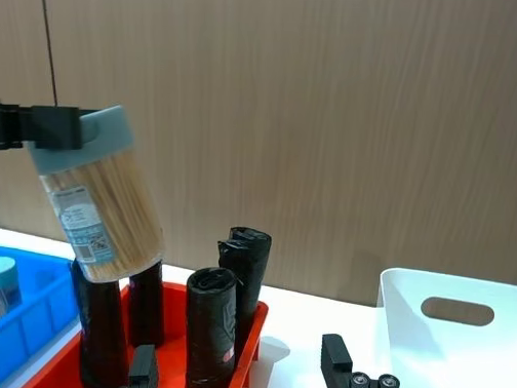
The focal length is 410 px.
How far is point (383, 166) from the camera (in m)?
0.540
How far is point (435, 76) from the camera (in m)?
0.483
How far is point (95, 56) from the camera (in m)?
0.621
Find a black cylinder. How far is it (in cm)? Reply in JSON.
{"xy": [212, 285], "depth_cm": 34.0}
